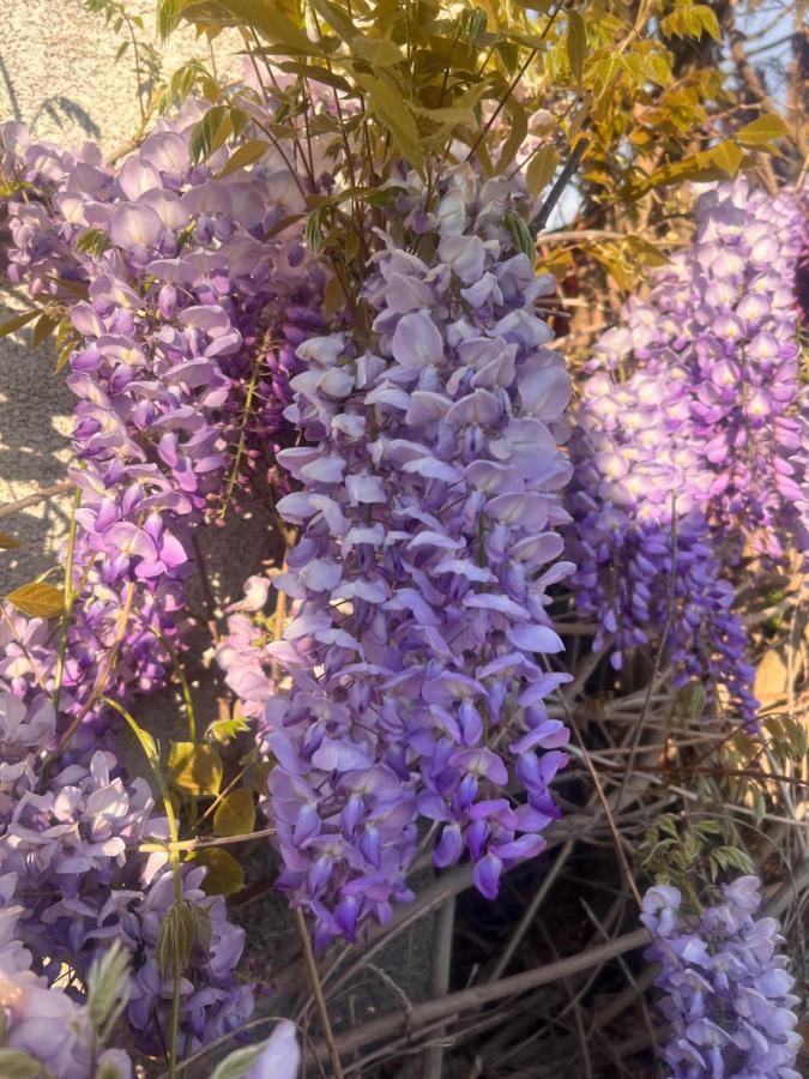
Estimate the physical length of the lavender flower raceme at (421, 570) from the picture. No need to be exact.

Probably 266 mm.

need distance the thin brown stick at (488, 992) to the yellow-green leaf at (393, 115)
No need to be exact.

Around 391 mm, point to point.

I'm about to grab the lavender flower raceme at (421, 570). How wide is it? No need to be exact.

I'd put it at 93 mm.

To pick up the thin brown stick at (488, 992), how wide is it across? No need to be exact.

roughly 7 mm

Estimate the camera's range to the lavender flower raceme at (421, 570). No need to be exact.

Looks like 465 mm.

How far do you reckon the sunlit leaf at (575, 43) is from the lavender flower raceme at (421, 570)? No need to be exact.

Around 213 mm.

